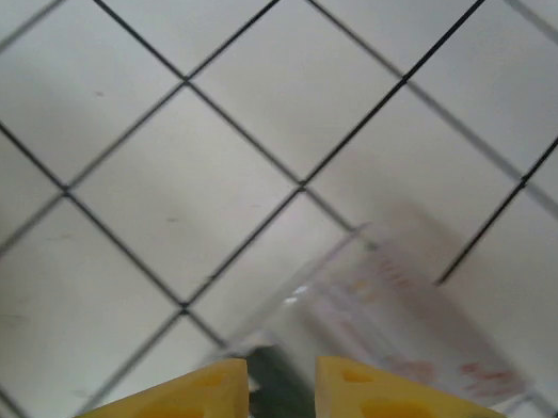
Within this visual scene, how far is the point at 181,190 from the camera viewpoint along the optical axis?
0.828ft

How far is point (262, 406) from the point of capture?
197 millimetres

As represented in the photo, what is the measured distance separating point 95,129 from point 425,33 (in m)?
0.22

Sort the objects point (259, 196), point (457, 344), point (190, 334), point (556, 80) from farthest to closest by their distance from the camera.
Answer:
point (556, 80) > point (259, 196) > point (190, 334) > point (457, 344)

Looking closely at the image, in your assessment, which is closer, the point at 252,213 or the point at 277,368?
the point at 277,368

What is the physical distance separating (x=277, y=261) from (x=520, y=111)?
0.19 metres

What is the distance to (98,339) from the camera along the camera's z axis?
23.0cm

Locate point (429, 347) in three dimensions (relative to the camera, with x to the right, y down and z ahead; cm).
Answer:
(6.7, 6.2, 18.6)

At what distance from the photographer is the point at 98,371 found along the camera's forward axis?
0.23 meters

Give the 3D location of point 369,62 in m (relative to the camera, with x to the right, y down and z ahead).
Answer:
(0.059, -0.096, 0.279)

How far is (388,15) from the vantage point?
0.29 meters

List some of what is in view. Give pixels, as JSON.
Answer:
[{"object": "clear stand", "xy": [410, 326]}]

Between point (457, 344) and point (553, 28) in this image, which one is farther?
point (553, 28)

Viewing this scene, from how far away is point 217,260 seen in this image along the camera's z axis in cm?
24.4

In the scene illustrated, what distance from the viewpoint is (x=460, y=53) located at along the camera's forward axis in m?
0.28

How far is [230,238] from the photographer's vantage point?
0.25 meters

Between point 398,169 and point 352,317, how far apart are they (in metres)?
0.11

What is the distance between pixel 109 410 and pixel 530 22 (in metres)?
0.34
